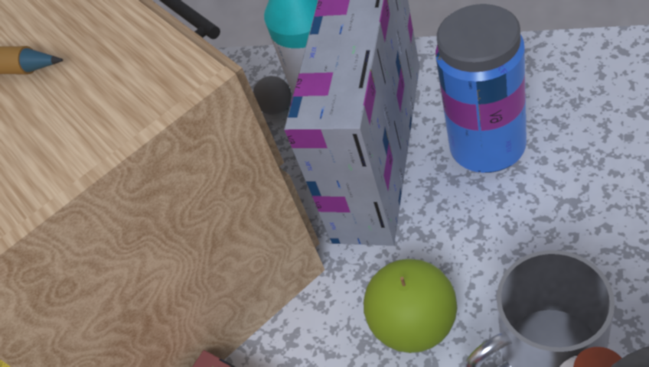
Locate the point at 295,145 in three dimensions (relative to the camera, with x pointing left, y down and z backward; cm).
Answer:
(2.1, -2.8, -55.9)

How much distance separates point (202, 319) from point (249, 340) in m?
0.070

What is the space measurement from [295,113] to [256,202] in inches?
2.82

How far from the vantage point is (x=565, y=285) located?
0.548 meters

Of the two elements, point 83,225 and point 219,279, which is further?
point 219,279

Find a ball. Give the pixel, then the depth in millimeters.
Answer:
[272, 95], 751 millimeters

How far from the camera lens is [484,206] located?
25.94 inches

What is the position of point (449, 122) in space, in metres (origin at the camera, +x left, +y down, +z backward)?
(-0.108, -0.052, -0.646)

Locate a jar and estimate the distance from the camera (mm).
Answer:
(483, 86), 583 mm

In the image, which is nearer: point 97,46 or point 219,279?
point 97,46

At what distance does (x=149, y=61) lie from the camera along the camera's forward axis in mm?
490

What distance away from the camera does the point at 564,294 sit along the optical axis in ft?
1.837

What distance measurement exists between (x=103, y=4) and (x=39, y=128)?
0.115 meters

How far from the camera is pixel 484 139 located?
634mm

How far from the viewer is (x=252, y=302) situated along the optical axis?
61.0 centimetres

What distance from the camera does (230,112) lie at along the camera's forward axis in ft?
1.571

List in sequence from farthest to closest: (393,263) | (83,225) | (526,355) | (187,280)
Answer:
(393,263)
(187,280)
(526,355)
(83,225)

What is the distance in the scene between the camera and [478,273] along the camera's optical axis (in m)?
0.622

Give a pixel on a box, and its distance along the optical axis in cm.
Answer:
[356,115], 53.6 cm

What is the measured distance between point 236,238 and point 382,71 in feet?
0.580
